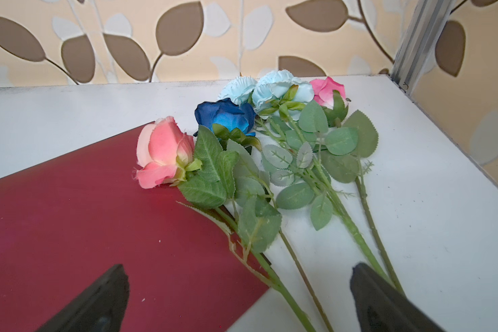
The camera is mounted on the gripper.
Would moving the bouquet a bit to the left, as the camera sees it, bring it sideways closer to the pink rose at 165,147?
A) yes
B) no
A)
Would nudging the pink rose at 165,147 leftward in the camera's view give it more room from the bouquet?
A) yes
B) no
A)
